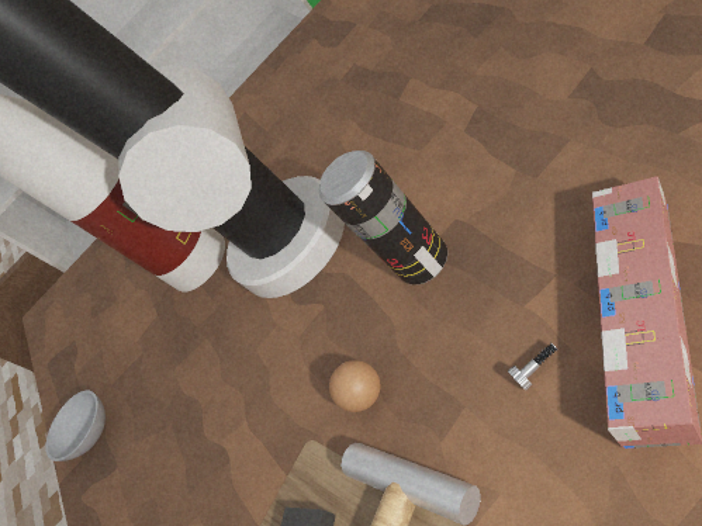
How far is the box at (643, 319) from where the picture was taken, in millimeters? 381
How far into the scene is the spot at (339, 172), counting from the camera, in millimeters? 490
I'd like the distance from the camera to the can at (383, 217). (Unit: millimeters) 491
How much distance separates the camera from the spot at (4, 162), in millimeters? 620
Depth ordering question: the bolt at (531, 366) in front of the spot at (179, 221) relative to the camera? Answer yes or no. yes
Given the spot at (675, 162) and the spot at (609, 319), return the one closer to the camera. spot at (609, 319)
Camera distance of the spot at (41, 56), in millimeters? 478
